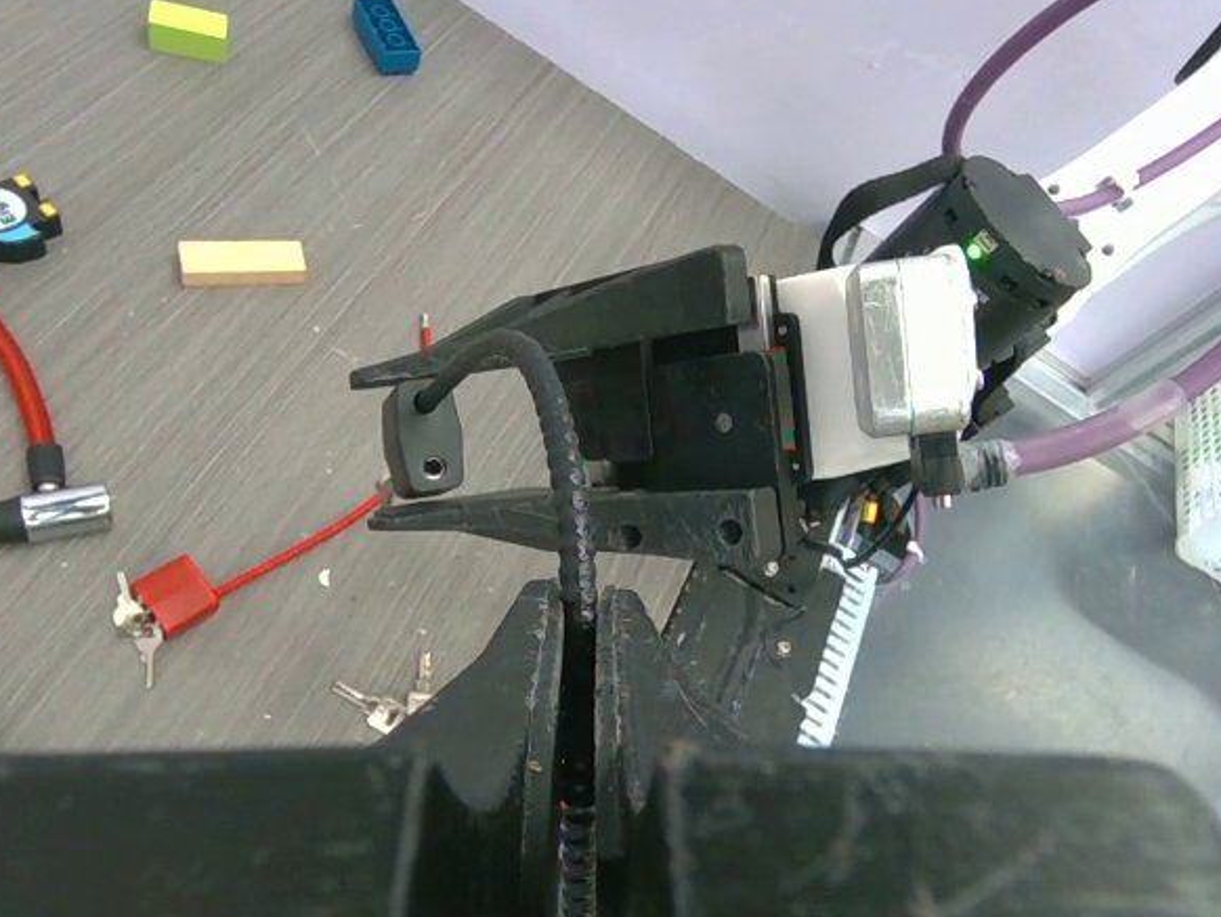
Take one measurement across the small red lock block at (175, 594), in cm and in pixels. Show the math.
Real size ≈ 3.5 cm
Opposite edges: (159, 569), (196, 625)
Apparent size = √((196 − 159)² + (625 − 569)²) = 67 px
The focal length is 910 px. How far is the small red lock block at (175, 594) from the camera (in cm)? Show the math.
Distance from the camera = focal length × real size ÷ apparent size = 910 × 3.5 ÷ 67 = 47.5 cm
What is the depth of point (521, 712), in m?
0.089
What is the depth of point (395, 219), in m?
0.652
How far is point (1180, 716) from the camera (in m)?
0.709
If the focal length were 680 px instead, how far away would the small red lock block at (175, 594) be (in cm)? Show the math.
Distance from the camera = focal length × real size ÷ apparent size = 680 × 3.5 ÷ 67 = 35.5 cm
